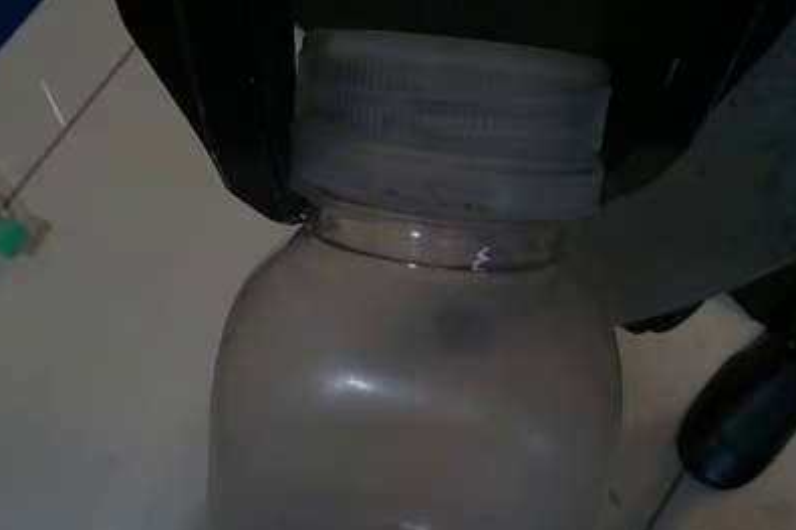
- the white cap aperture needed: 1.8 centimeters
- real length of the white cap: 3.2 centimeters
